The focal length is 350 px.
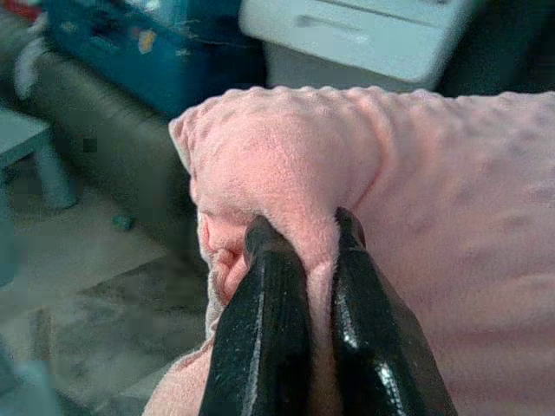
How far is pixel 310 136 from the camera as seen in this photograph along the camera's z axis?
98mm

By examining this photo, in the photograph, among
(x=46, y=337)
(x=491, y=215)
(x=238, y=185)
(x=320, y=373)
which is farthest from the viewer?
(x=46, y=337)

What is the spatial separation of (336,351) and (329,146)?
58 millimetres

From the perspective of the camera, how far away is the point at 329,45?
0.61 m

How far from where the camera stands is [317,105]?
0.425 ft

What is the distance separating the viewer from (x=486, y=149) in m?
0.15

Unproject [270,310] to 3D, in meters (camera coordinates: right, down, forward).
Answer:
(-0.002, 0.018, 0.061)

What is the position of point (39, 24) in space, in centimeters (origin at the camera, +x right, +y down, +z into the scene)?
(-72.0, -55.0, 105.6)

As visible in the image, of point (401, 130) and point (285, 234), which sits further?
point (401, 130)

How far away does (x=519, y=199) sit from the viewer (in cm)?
12.9

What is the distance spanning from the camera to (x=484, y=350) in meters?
0.09

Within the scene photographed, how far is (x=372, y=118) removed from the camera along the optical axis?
0.14 m

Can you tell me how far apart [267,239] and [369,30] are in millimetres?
602

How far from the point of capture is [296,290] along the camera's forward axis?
0.214ft

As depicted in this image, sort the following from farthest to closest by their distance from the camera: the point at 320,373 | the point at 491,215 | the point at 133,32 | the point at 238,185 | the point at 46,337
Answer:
the point at 46,337 > the point at 133,32 > the point at 491,215 > the point at 238,185 > the point at 320,373

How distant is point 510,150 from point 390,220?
76mm

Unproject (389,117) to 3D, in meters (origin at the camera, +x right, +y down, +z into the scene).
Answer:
(0.044, -0.037, 0.142)

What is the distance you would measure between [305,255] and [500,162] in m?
0.11

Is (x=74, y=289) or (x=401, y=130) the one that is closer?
(x=401, y=130)

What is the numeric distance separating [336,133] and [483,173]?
0.214 feet

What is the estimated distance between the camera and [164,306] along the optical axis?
1.00m
